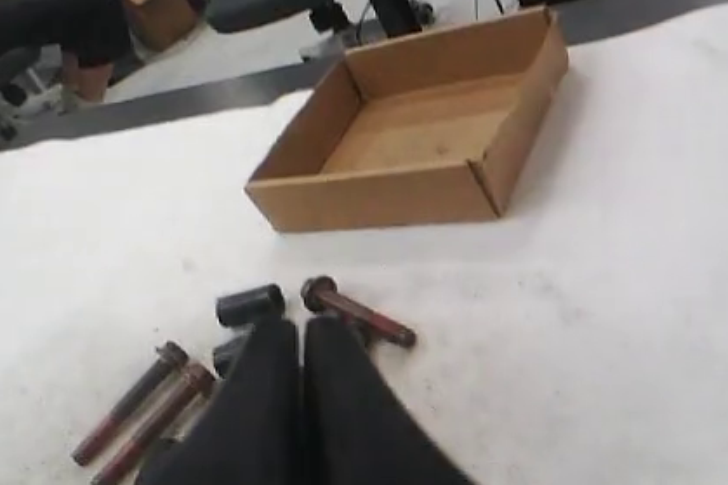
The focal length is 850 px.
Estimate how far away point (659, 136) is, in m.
0.433
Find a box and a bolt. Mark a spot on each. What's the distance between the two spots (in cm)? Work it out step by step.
Box: pixel (417, 132), depth ≈ 54.2 cm
Bolt: pixel (320, 291), depth ≈ 43.7 cm
Offset in the image plane ≈ 10.5 cm
Depth offset = 54.2 - 43.7 = 10.5 cm
Distance = √(offset in the image plane² + depth offset²) = √(10.5² + 10.5²) = 14.8 cm
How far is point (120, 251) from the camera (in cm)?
60.2
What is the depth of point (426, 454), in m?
0.083
